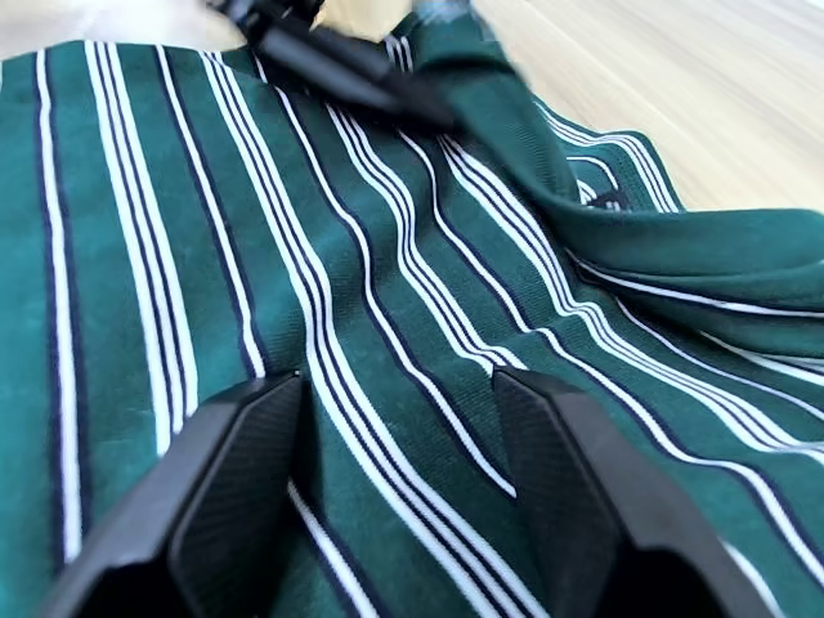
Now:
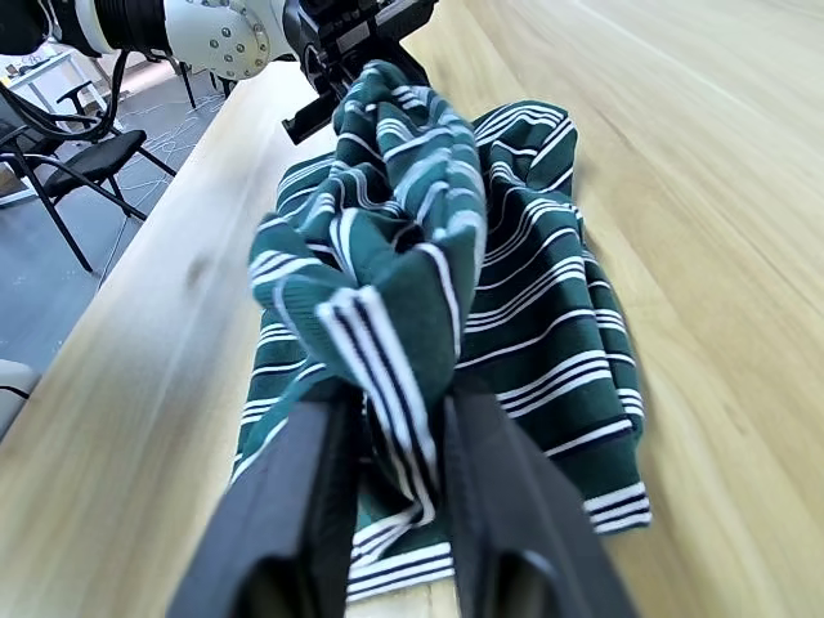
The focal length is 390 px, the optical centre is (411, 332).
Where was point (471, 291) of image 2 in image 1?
moved
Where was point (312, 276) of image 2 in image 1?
moved
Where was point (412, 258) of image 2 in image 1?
moved
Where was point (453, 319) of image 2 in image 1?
moved
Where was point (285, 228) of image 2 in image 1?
moved
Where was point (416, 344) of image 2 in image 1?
moved
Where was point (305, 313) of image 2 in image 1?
moved
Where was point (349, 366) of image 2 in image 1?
moved
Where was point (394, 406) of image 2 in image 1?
moved
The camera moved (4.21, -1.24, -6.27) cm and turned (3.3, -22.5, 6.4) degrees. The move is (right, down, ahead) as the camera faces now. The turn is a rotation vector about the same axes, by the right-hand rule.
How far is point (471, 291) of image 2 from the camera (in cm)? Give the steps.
Match in image 1: it moved, so can't triangulate
Estimated depth ≈ 8.3 cm
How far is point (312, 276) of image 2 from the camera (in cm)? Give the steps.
Match in image 1: it moved, so can't triangulate
Estimated depth ≈ 7.7 cm
